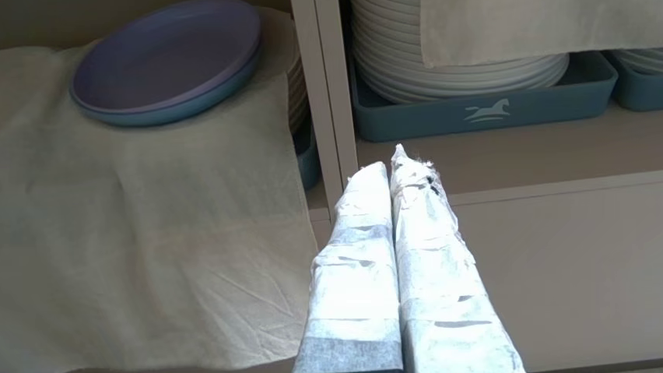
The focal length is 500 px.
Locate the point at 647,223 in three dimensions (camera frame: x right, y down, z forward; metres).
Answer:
(0.305, 0.035, 0.467)

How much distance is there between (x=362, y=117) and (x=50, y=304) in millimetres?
349

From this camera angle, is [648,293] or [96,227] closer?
[96,227]

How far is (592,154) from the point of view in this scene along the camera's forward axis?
0.45 metres

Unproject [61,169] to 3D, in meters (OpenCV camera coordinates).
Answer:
(-0.244, -0.015, 0.458)

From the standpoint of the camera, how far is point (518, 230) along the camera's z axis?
0.47m

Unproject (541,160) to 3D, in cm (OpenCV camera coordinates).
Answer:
(19.4, -2.4, 45.4)

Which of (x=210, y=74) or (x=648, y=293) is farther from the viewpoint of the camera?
(x=648, y=293)

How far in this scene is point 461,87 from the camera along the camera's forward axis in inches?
18.46

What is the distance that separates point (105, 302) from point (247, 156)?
0.20 metres

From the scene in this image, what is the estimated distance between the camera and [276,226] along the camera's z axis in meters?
0.45

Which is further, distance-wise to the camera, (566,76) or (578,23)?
(566,76)

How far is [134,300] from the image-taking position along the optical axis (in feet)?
1.59

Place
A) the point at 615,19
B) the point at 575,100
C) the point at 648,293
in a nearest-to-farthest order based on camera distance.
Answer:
the point at 615,19 → the point at 575,100 → the point at 648,293

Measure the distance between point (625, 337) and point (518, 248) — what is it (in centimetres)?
24.9

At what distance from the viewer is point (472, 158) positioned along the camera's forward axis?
468 mm

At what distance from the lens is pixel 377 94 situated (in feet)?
1.66

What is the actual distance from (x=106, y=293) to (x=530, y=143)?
1.409 feet

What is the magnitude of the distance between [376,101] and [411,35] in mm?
79

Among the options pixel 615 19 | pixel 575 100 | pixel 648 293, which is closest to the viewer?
pixel 615 19

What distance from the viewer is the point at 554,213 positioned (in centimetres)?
45.4

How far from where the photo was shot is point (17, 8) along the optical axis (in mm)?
654

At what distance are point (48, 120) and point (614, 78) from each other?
54.2 cm
